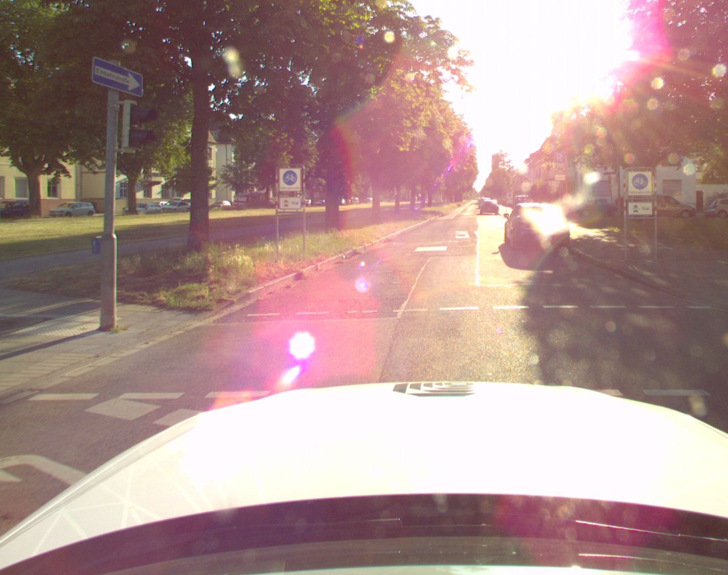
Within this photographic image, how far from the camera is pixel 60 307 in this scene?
26.9ft

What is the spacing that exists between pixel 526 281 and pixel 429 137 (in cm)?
3158

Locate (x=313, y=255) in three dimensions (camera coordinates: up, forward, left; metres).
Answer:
(0.88, 13.37, 1.25)

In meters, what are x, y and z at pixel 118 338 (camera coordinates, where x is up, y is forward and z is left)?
(-0.54, 6.61, 2.90)

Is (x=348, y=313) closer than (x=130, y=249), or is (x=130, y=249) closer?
(x=348, y=313)

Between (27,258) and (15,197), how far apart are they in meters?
45.4

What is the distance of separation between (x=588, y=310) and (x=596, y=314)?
31 cm

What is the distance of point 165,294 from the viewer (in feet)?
28.7

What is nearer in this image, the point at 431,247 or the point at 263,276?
the point at 263,276

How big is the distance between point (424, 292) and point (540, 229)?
6.79m

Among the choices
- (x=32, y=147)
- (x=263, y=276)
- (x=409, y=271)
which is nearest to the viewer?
(x=263, y=276)

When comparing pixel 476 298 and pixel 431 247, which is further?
pixel 431 247

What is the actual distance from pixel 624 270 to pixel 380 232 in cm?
1388

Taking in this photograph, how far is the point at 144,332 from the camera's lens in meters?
6.88

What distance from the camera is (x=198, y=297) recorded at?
8528 mm

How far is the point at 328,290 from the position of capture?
9.61m

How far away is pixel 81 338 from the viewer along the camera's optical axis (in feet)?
21.9

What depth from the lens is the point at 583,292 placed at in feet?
27.0

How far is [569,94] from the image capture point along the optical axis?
2442 cm

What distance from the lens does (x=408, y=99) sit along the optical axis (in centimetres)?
2547

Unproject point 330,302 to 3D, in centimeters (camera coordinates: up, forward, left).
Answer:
(-22, 841, 48)

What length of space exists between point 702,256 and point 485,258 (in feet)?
18.5

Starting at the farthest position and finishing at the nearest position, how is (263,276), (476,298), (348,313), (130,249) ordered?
(130,249), (263,276), (476,298), (348,313)
